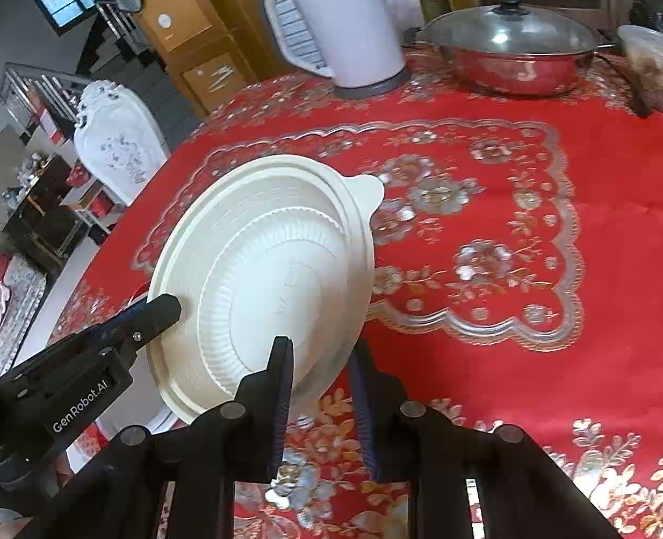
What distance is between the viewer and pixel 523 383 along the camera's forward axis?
18.3 cm

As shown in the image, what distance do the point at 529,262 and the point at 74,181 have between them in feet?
9.792

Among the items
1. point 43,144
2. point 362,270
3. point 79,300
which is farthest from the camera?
point 43,144

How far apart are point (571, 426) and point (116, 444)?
23.3 cm

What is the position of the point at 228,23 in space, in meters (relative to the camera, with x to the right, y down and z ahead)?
(-0.356, -0.878, 0.900)

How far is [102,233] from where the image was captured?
2.310 metres

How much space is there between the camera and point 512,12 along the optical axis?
0.984ft

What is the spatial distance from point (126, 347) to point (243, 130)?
1.736 ft

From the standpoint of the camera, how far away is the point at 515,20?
350 mm

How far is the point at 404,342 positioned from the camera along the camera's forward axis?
9.24 inches

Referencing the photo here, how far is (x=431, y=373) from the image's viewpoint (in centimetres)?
21.3

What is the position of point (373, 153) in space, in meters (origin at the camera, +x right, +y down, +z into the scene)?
(0.051, -0.138, 0.376)

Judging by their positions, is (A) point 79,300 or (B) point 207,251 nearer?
(B) point 207,251

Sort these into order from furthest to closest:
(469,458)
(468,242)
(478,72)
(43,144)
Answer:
(43,144) → (478,72) → (468,242) → (469,458)

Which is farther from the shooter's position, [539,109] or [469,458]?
[539,109]

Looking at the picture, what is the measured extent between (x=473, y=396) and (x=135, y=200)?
2.230 ft

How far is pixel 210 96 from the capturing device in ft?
3.939

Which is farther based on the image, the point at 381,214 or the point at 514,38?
the point at 514,38

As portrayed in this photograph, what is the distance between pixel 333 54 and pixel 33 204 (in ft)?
11.089

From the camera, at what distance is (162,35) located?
0.952m

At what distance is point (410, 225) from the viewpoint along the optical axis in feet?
0.964

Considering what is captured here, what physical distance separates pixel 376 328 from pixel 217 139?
529mm

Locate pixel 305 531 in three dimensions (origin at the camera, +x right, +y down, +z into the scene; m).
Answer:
(-0.015, 0.178, 0.173)
